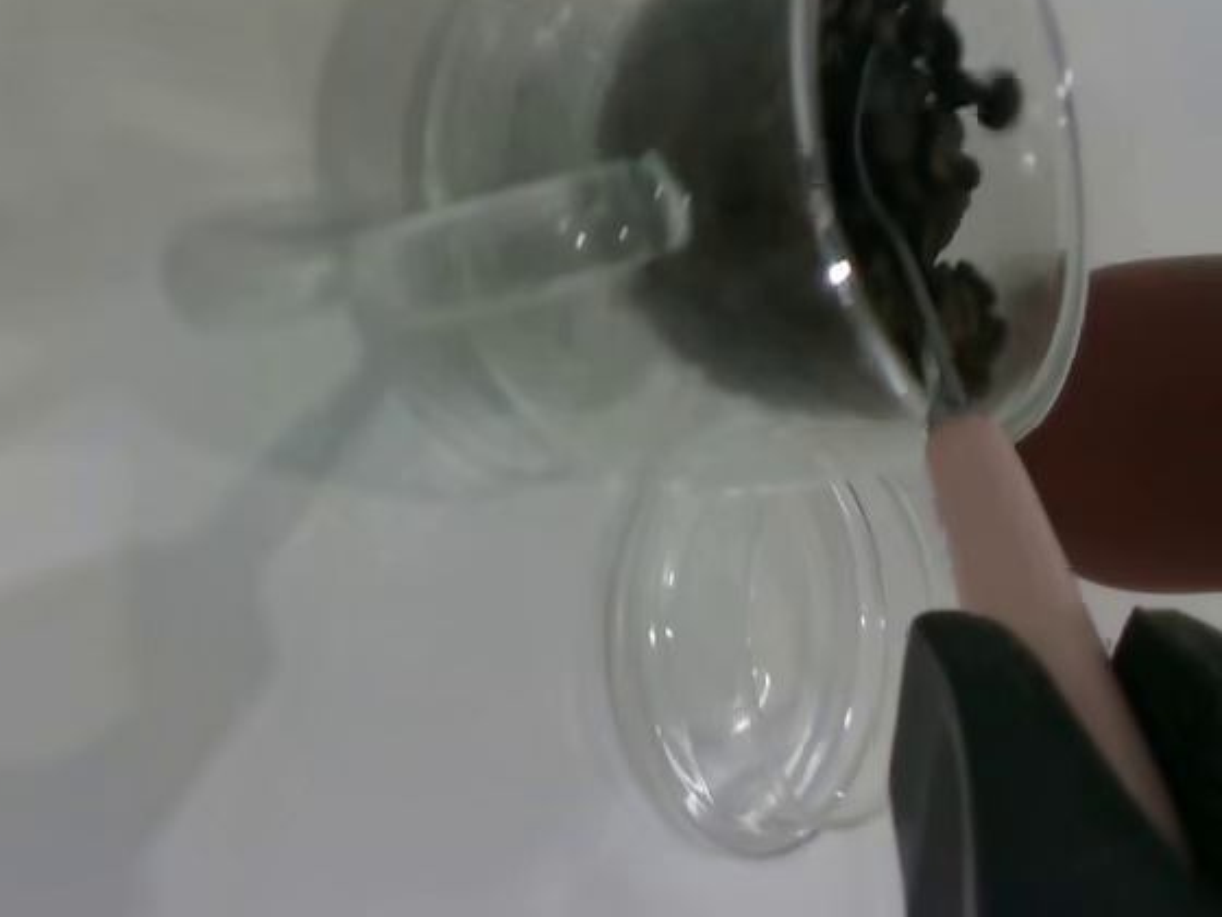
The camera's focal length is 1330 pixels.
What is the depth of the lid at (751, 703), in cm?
27.7
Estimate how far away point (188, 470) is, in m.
0.187
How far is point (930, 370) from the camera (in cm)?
17.7
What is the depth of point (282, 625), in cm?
19.7
